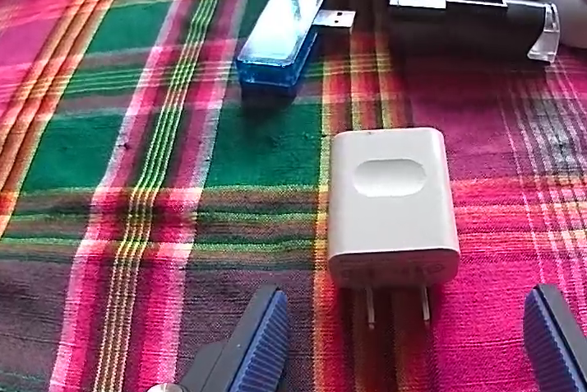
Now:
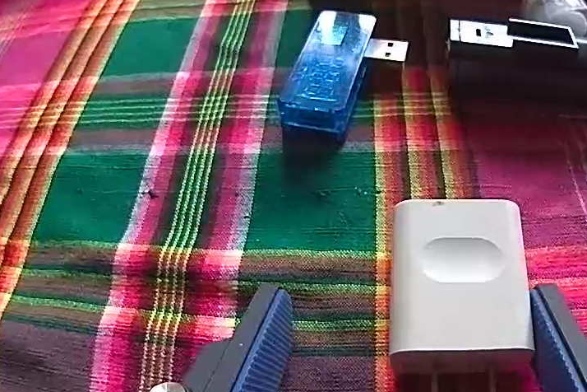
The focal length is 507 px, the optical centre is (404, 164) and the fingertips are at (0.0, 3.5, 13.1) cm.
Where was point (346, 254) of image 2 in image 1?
[292, 187]
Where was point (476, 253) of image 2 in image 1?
[402, 171]
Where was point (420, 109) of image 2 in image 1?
[365, 67]
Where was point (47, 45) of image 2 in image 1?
[37, 31]
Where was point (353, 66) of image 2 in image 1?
[302, 31]
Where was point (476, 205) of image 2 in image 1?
[403, 133]
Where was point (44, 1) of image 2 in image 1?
out of view
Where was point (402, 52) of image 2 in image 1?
[349, 19]
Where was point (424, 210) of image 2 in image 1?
[357, 139]
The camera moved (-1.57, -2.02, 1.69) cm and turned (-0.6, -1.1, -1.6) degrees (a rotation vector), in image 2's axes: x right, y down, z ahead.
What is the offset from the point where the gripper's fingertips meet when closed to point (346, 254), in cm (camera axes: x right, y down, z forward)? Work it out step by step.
Same point in image 1: (292, 187)
Lens distortion: small
Without the rotation = (292, 187) rotated by (0.6, 1.1, 1.6) degrees = (302, 179)
Parallax in y = 179 - 254 = -75 px
Pixels from centre = 179 - 164 = 15 px
Depth = (focal length × move down - pixels from centre × move ahead) / parallax = (507 × (-2.02) - 15 × 1.69) / (-75) = (-1024.14 - 25.35) / (-75) = -1049.49 / (-75) = 14.0 cm
Right of the camera = (x - centre x) × depth / focal length = (346 - 404) × 14.0 / 507 = -1.6 cm
Down from the camera = (y - centre y) × depth / focal length = (254 - 164) × 14.0 / 507 = 2.5 cm
From the fingertips = (right, down, depth) - fingertips = (-1.6, 2.5, 14.0) - (0.0, 3.5, 13.1) = (-1.6, -1.0, 0.9) cm
Would the fingertips close on that exact spot? maybe
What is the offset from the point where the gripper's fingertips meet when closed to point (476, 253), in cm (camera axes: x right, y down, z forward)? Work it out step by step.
Same point in image 1: (402, 171)
Lens distortion: small
Without the rotation = (402, 171) rotated by (0.6, 1.1, 1.6) degrees = (412, 166)
Parallax in y = 166 - 253 = -87 px
Pixels from centre = 166 - 164 = 2 px
Depth = (focal length × move down - pixels from centre × move ahead) / parallax = (507 × (-2.02) - 2 × 1.69) / (-87) = (-1024.14 - 3.38) / (-87) = -1027.52 / (-87) = 11.8 cm
Right of the camera = (x - centre x) × depth / focal length = (476 - 404) × 11.8 / 507 = 1.7 cm
Down from the camera = (y - centre y) × depth / focal length = (253 - 164) × 11.8 / 507 = 2.1 cm
From the fingertips = (right, down, depth) - fingertips = (1.7, 2.1, 11.8) - (0.0, 3.5, 13.1) = (1.7, -1.4, -1.3) cm
Would the fingertips close on that exact spot? maybe
